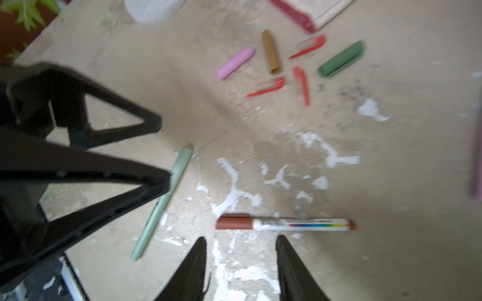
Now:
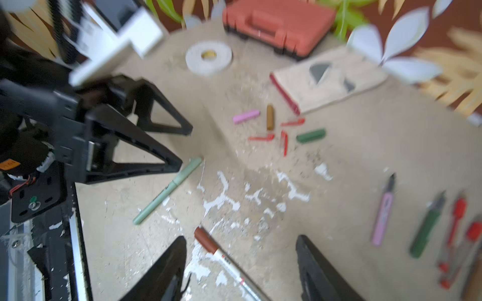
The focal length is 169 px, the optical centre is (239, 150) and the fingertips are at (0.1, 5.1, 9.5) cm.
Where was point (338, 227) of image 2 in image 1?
[413, 189]
